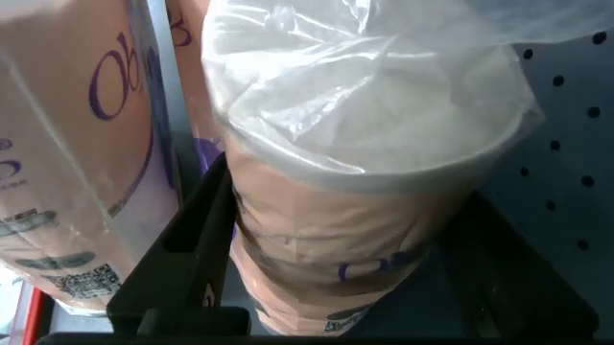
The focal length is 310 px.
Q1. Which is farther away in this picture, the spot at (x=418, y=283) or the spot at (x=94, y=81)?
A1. The spot at (x=418, y=283).

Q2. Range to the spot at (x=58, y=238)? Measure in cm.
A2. About 11.2 centimeters.

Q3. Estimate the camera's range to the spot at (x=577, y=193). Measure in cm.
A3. About 17.2 centimeters.

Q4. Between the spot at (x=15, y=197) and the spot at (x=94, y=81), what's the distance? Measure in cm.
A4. About 4.2 centimeters.

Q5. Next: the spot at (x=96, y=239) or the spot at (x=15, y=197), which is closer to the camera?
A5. The spot at (x=15, y=197).

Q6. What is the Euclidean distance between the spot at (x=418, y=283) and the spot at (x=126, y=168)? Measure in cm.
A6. About 19.3 centimeters.

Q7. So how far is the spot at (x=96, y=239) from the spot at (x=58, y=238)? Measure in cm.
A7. About 1.3 centimeters.

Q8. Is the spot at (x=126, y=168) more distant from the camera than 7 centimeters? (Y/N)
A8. Y.

